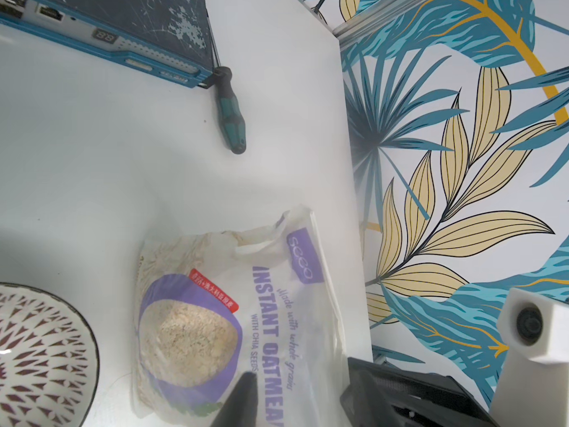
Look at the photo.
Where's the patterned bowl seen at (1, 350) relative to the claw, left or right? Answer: Left
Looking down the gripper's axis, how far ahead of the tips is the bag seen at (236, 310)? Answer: 69 millimetres
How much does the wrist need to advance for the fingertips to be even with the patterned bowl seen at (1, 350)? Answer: 67 millimetres
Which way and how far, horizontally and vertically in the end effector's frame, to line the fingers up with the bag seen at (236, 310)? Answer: 41 millimetres left; 34 millimetres down
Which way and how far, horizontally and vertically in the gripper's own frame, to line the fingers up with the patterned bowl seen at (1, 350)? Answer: 199 millimetres left; 65 millimetres down
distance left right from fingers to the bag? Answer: 41 millimetres left
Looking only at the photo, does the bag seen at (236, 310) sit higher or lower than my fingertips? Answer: Higher
